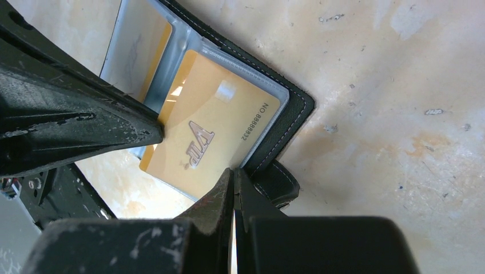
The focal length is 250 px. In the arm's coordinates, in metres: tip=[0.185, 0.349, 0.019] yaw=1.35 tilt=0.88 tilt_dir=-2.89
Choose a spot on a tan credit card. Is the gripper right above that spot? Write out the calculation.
Tan credit card: pixel (218, 112)
Spot straight below the gripper: (241, 170)
Gap right in the picture ~ -0.005 m
Gap up in the picture ~ 0.036 m
Picture right, in the arm's axes = (cos(yaw), sin(yaw)) = (cos(1.35), sin(1.35)) = (0.219, 0.976)
Picture up, in the arm's axes = (-sin(yaw), cos(yaw)) = (-0.976, 0.219)
Move = gap right * picture right + gap up * picture up = -0.005 * (0.219, 0.976) + 0.036 * (-0.976, 0.219) = (-0.036, 0.003) m
Goal = tip + move = (0.185, 0.349) + (-0.036, 0.003) = (0.149, 0.352) m
Distance to move = sqrt((-0.036)**2 + 0.003**2) = 0.036 m
Lined up (within 0.02 m)? 0.036 >= 0.02, so no
